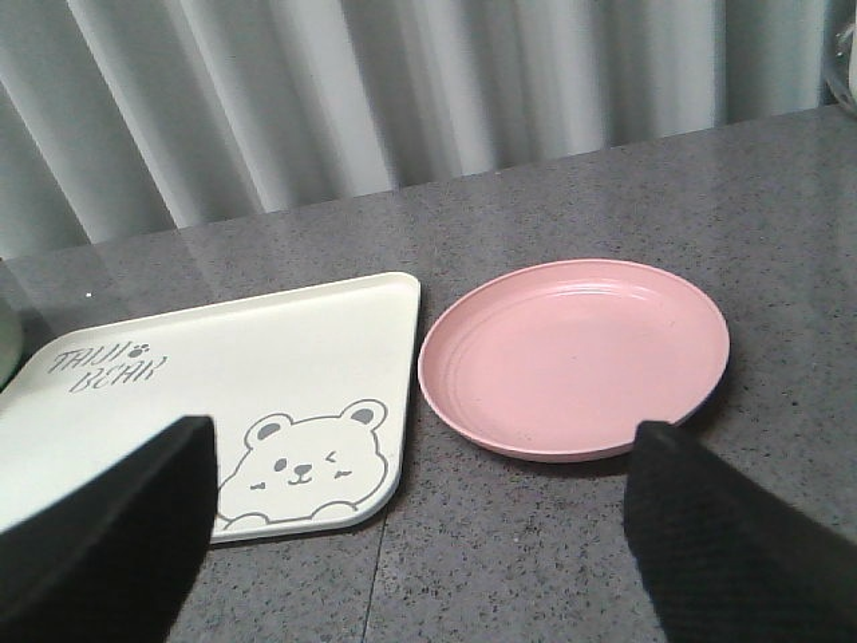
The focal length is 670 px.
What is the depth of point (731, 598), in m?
0.09
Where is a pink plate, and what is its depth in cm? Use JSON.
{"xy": [545, 365], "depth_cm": 45.0}
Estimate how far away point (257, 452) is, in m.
0.45
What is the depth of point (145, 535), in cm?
9.2
